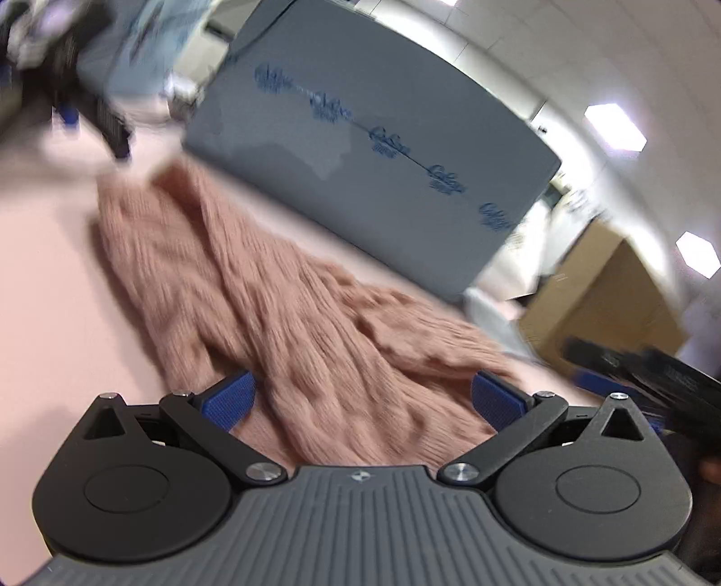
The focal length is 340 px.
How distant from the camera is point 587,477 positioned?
0.162ft

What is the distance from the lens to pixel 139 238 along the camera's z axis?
161 mm

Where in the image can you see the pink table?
(54,280)

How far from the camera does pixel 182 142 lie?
40.1 centimetres

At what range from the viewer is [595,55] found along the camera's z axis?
1769 mm

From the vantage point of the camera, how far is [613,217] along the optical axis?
3708 millimetres

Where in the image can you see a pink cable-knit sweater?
(325, 333)

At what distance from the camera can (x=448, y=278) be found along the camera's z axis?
18.77 inches

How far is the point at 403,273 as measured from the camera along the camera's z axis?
47.8 cm

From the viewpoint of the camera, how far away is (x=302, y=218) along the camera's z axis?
17.04 inches

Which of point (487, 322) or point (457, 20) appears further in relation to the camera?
point (457, 20)

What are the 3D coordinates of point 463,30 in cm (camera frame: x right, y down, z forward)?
(121.2, -314.3, 300.5)

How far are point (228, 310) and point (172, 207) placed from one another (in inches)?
3.71

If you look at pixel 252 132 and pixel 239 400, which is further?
pixel 252 132

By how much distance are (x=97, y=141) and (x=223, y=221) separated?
27.1 centimetres

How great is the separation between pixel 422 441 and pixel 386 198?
32.6cm

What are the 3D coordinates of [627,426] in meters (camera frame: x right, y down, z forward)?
(0.074, 0.037, 0.067)

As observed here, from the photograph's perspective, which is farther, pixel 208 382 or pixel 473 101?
pixel 473 101

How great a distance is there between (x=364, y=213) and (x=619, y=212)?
4.990 metres
